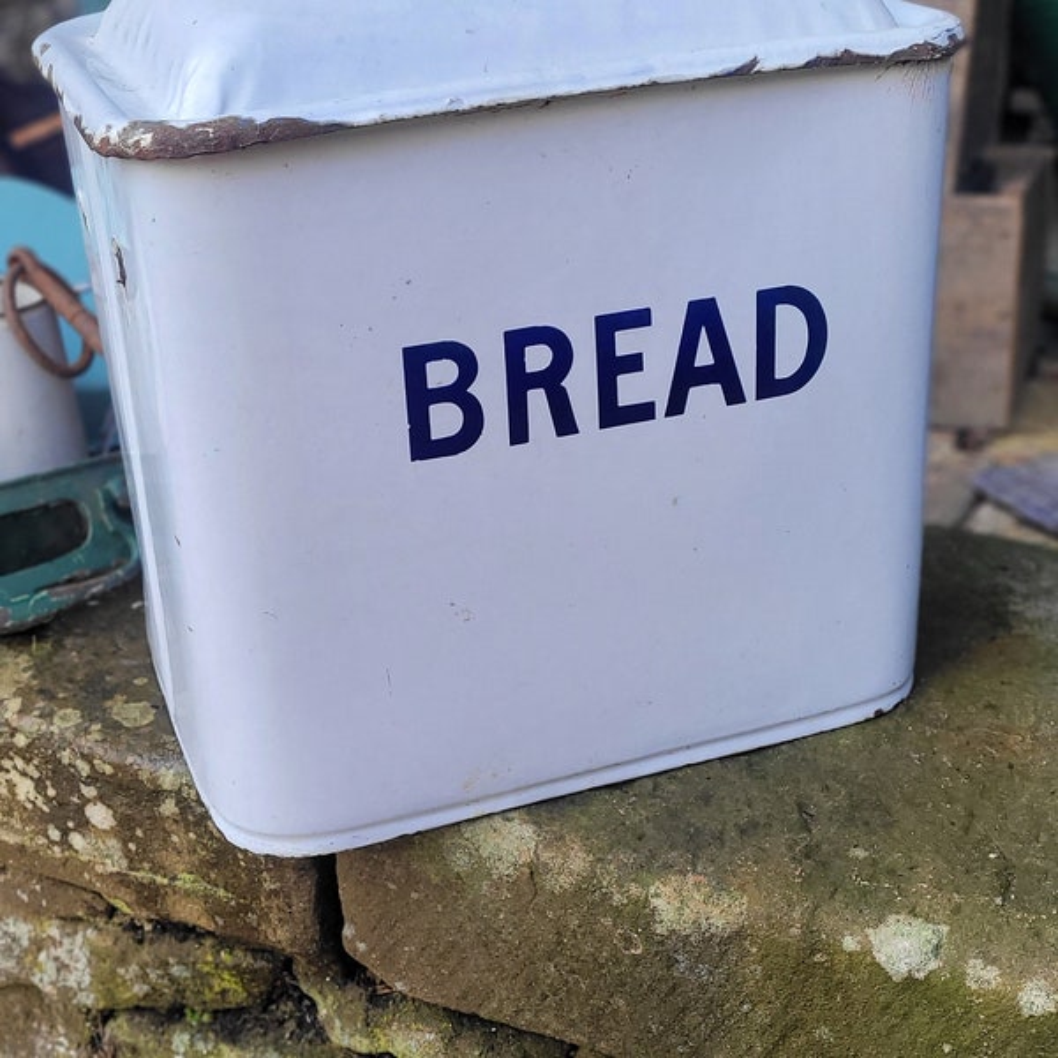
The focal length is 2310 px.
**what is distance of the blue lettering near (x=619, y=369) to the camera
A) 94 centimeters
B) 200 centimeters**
A

